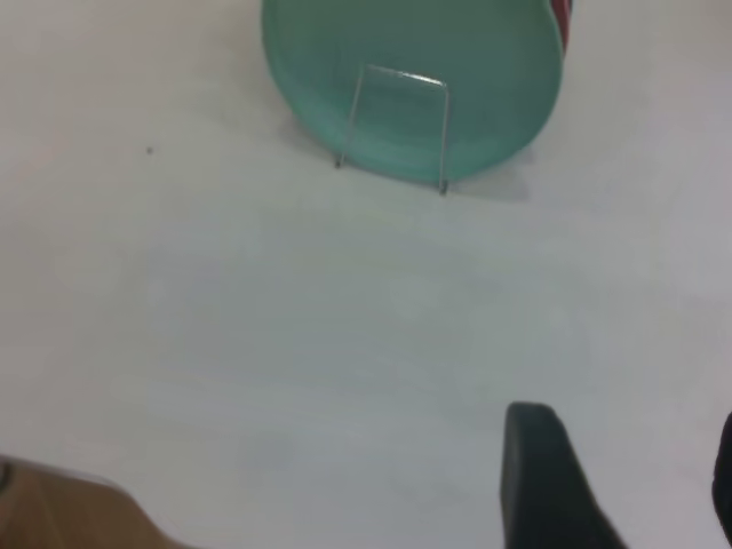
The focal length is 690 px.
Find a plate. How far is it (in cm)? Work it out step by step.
Pixel: (480, 47)
Endpoints: (283, 97), (557, 97)
Apparent span = 557 - 283 = 274 px
Real span ~ 20.3 cm
Depth = focal length * real span / apparent span = 690 * 20.3 / 274 = 51.1 cm
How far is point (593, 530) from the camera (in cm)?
8.6
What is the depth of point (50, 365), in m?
0.45
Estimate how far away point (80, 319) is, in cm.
46.5
